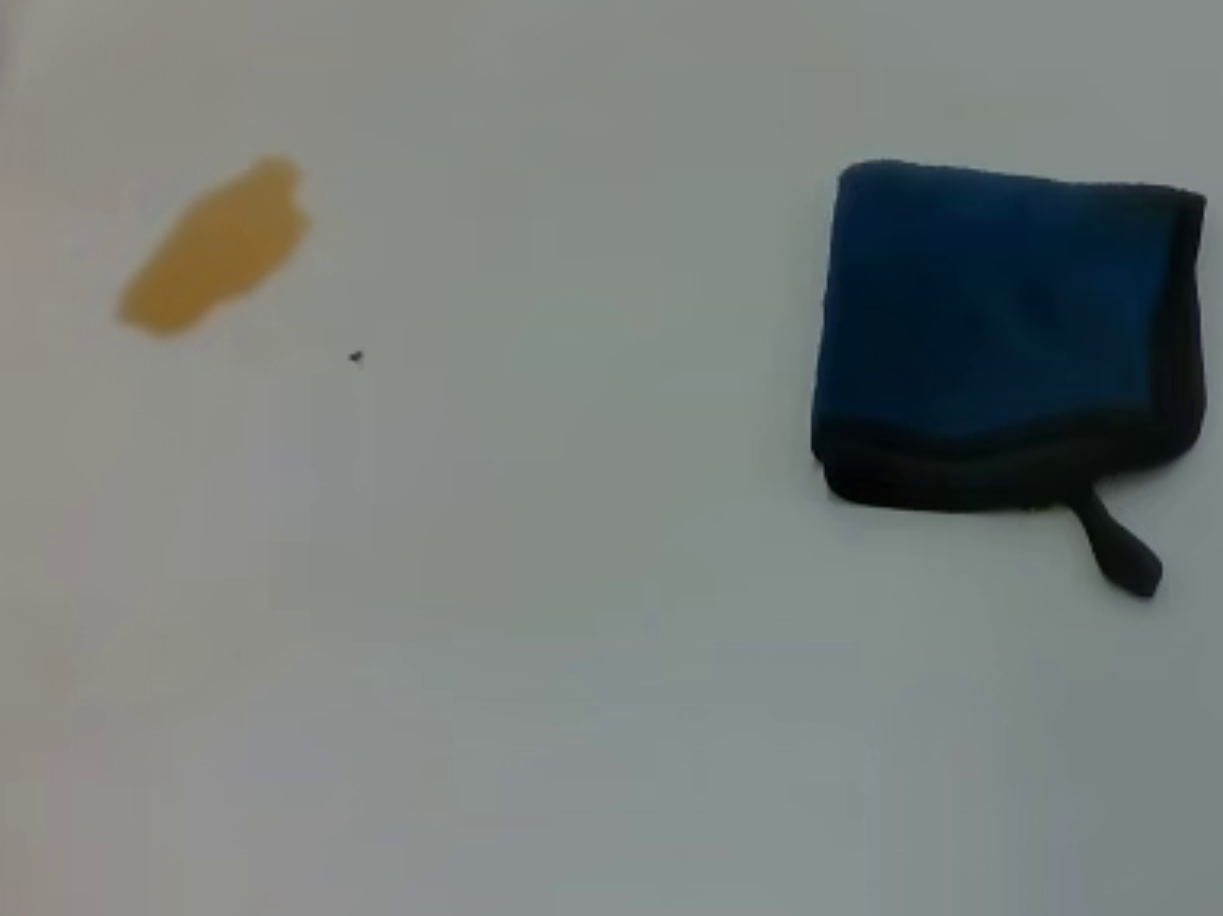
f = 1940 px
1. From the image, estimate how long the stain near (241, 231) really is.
Looks like 7.3 cm.
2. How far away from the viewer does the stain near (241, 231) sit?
The camera is 63.2 cm from the stain near (241, 231).
